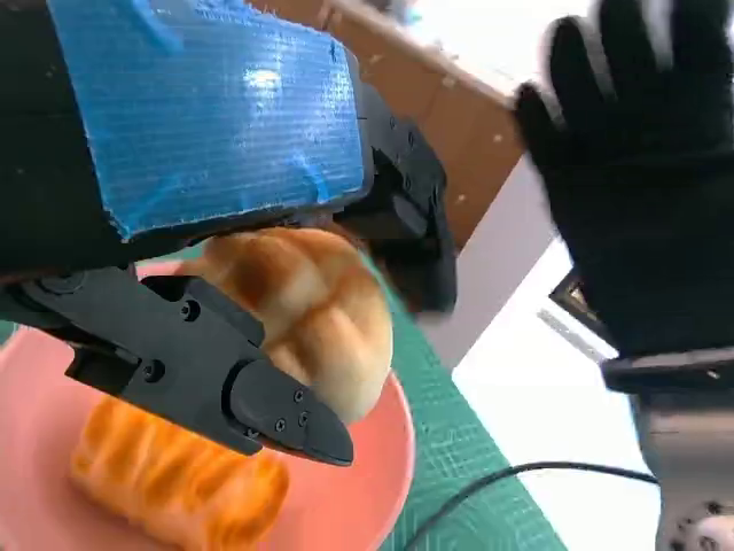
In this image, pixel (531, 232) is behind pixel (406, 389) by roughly 526 millimetres.
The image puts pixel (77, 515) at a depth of 189 millimetres.
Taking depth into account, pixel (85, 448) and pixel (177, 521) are 53 millimetres apart.
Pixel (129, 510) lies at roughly 196 millimetres from the camera.
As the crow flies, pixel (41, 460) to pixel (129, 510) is 43 millimetres.
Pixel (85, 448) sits 200 millimetres from the camera.
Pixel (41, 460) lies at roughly 194 millimetres from the camera.
